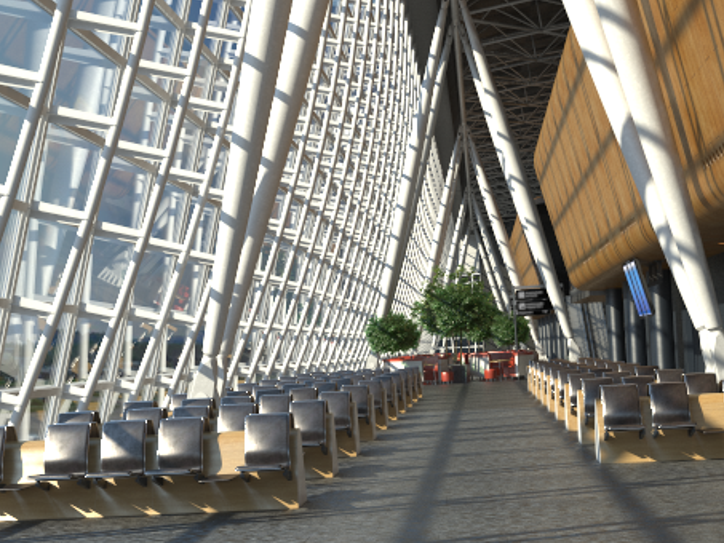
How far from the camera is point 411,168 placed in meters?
52.2

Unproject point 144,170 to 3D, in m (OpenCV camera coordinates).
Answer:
(-3.26, -1.52, 21.18)

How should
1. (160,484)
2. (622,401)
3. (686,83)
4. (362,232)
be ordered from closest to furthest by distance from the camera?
(160,484) → (622,401) → (686,83) → (362,232)

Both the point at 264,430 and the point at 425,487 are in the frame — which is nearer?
the point at 264,430

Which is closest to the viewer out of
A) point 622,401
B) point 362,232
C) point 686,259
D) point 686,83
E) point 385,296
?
point 622,401

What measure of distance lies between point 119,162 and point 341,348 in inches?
1245

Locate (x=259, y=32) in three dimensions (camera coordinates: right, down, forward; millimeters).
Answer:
(-1433, -3333, 19843)

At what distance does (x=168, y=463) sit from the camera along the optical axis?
12.9 metres

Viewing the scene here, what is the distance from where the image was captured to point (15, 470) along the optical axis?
13.2 meters

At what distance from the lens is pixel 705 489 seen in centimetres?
1263

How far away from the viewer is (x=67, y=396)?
1878cm

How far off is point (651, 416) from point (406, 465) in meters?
2.97

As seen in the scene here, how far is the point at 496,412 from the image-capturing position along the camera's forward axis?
93.3 feet

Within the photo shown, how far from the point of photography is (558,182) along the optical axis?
41894 mm

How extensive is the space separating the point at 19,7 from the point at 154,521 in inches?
232

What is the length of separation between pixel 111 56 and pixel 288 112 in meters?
4.83

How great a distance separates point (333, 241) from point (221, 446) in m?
33.7

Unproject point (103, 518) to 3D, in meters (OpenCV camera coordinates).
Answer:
(-2.37, 2.26, 12.78)

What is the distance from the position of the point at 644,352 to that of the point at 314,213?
10489 mm

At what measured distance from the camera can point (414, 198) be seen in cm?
5579

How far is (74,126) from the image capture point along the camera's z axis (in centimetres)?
1721

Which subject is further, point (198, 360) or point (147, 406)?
point (198, 360)

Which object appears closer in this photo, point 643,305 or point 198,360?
point 198,360
